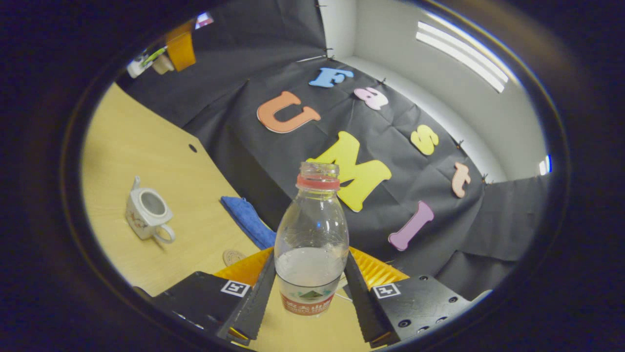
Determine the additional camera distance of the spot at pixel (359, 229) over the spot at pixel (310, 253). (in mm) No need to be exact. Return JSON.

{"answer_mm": 550}

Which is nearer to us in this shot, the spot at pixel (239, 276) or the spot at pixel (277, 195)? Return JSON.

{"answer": "spot at pixel (239, 276)"}

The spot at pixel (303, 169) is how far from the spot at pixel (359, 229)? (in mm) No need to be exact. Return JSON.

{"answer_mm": 633}

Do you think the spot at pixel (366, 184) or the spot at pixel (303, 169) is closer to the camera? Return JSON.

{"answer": "spot at pixel (303, 169)"}

